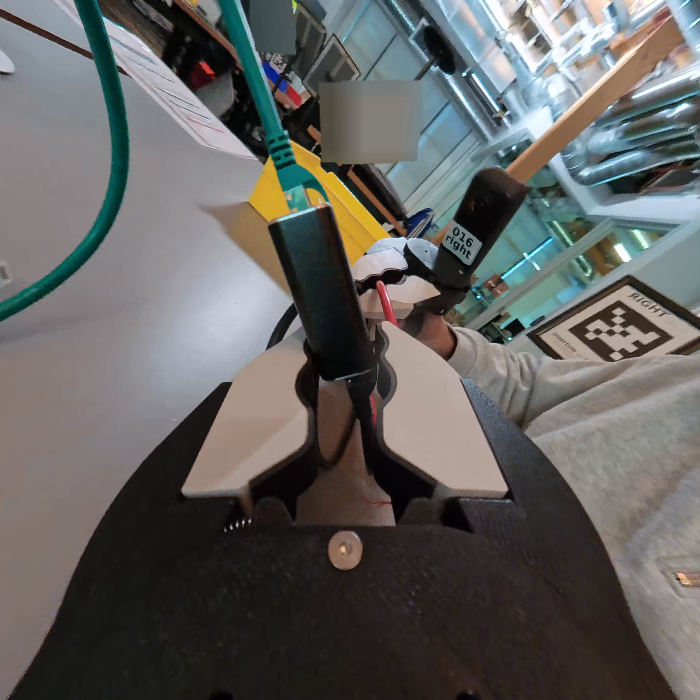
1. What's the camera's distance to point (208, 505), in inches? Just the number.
2.4
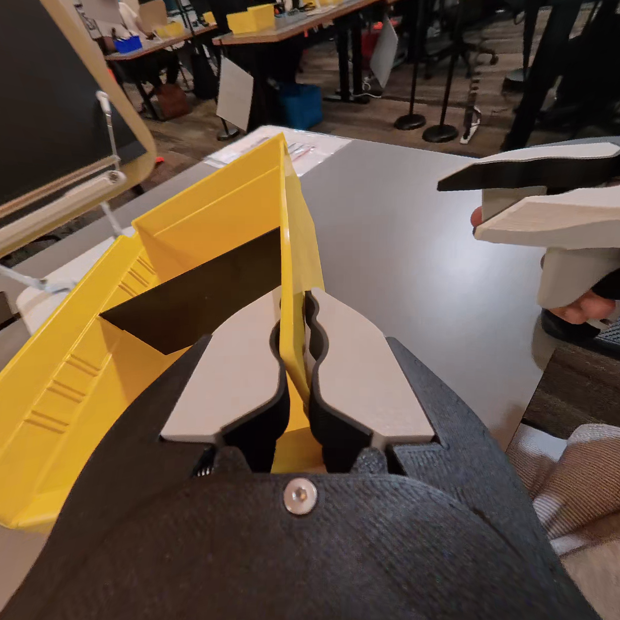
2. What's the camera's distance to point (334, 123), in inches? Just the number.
99.9
